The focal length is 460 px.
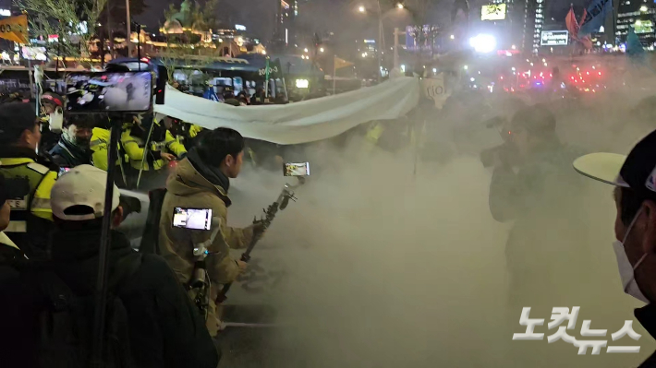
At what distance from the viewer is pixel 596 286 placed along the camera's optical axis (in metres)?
3.87

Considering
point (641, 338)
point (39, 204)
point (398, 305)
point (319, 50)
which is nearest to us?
point (39, 204)

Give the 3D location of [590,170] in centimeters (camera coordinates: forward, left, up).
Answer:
(145, -83, 4)

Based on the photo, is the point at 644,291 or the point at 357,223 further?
the point at 357,223

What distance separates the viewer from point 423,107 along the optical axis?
19.2 ft

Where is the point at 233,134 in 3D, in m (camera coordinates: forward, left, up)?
(2.81, 0.58, 0.30)

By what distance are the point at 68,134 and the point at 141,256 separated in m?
4.66

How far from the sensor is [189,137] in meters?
7.25

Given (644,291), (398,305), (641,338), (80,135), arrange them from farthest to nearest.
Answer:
(80,135), (398,305), (641,338), (644,291)

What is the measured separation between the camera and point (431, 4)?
13.8 metres

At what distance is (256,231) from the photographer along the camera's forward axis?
3.20 metres

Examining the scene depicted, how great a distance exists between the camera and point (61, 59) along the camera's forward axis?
14648mm

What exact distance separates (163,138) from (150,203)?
415 centimetres

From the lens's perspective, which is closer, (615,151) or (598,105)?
(615,151)

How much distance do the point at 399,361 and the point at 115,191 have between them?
266 centimetres

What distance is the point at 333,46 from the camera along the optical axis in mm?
12602

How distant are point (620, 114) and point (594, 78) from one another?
18.1 feet

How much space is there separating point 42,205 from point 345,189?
16.3 feet

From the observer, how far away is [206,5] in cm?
1848

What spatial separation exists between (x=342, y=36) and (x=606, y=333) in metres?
8.82

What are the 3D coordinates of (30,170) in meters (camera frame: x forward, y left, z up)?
(2.65, 1.71, 0.08)

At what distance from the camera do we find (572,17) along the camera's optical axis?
13500 millimetres

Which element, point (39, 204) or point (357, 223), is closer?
point (39, 204)
